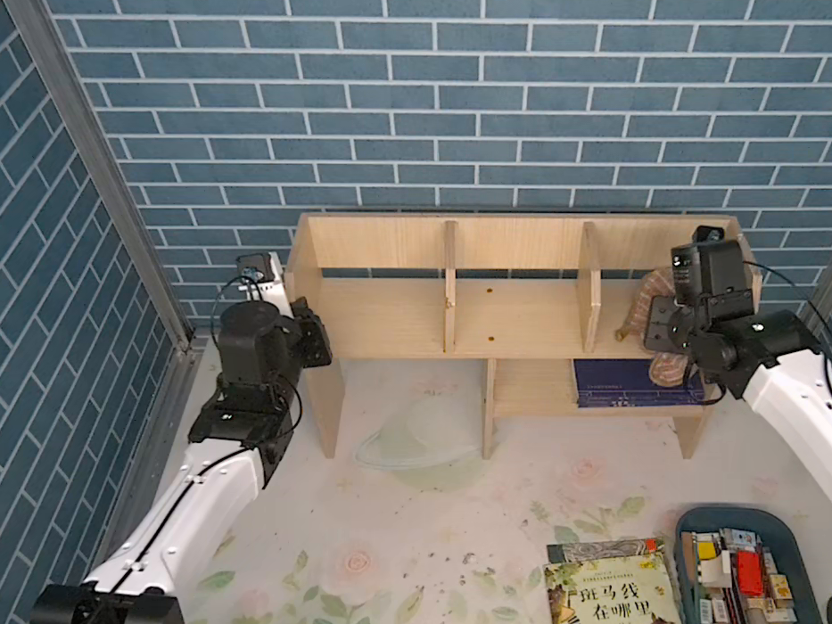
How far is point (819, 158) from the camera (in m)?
1.006
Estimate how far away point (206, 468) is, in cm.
56.2
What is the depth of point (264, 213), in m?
1.071
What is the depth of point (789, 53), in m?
0.883
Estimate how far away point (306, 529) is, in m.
0.976
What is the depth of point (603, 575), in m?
0.913
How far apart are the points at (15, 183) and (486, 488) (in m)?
0.750
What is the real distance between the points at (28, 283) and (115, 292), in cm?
22.3
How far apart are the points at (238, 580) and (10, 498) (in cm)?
29.9
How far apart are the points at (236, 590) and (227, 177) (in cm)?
62.1
